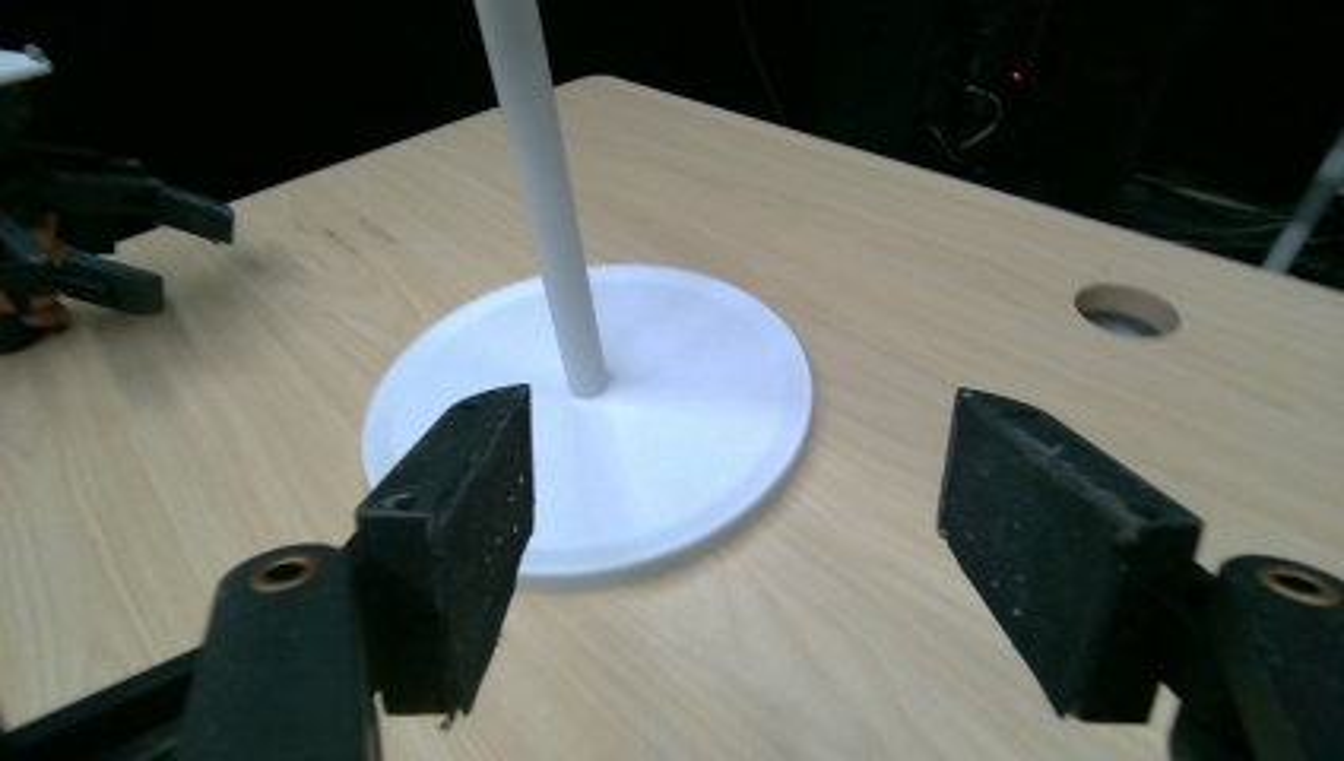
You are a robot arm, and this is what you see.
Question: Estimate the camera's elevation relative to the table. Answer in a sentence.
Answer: It's 8.8 inches up.

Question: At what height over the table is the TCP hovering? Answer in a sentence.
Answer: The drop is 5.7 inches.

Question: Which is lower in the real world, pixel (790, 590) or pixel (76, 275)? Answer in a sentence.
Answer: Pixel (790, 590) is lower.

